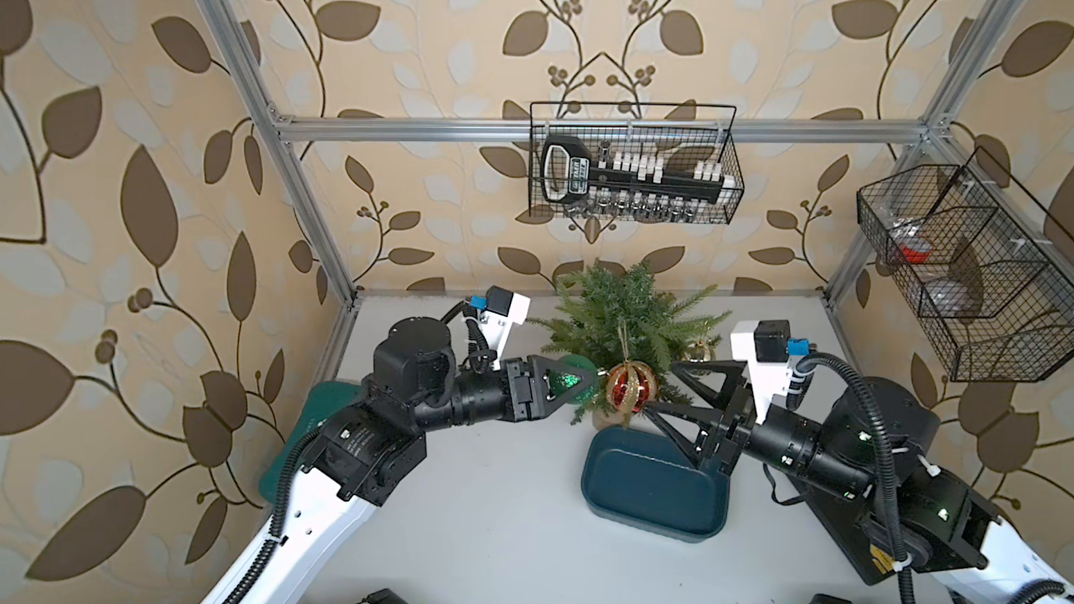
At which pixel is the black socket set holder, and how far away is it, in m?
(635, 184), 0.849 m
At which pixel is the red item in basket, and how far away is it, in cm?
(912, 257), 83.7 cm
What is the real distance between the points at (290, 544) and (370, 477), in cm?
7.8
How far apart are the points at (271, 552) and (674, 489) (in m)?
0.677
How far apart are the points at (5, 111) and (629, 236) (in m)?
0.956
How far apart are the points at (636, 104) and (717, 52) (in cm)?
15.3
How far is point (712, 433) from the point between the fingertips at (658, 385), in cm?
9.6
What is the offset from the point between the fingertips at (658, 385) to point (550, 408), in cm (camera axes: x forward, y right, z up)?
-2.0, -11.5, -2.1
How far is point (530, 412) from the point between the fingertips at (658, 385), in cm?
14.0
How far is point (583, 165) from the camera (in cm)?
85.0
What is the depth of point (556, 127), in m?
0.922
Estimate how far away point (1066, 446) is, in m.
0.701
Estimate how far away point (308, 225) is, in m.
1.098
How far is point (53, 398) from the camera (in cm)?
56.3
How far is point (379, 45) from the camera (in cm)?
84.8
